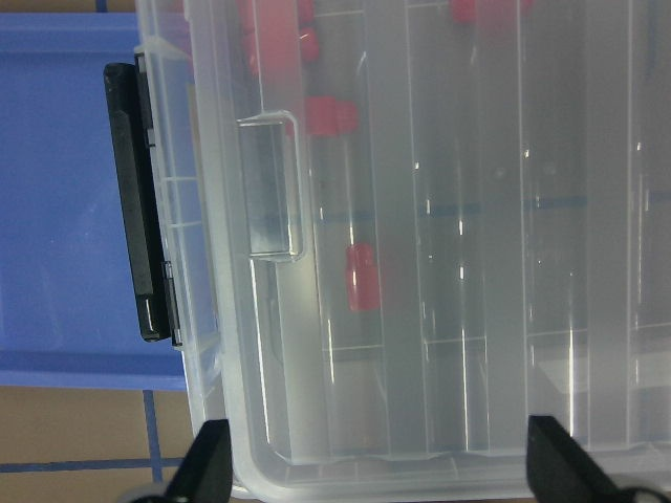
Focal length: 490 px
<question>So is the surface at (x=339, y=56) further from the camera than 20 centimeters, would you say? (yes/no)</question>
<answer>Yes.</answer>
<question>The surface at (x=1, y=145) is how far from the camera?</question>
<answer>From the lens, the surface at (x=1, y=145) is about 44.9 centimeters away.</answer>
<question>please estimate depth for the surface at (x=71, y=419)</question>
<answer>The range from the camera to the surface at (x=71, y=419) is 48.2 centimeters.</answer>
<question>depth from camera for the surface at (x=26, y=280)</question>
<answer>The camera is separated from the surface at (x=26, y=280) by 46.4 centimeters.</answer>
<question>Distance of the surface at (x=66, y=271) from the lens?</question>
<answer>The camera is separated from the surface at (x=66, y=271) by 46.2 centimeters.</answer>
<question>Where along the depth axis is the surface at (x=9, y=122), counting from the camera?</question>
<answer>By my estimate, the surface at (x=9, y=122) is 44.6 centimeters from the camera.</answer>
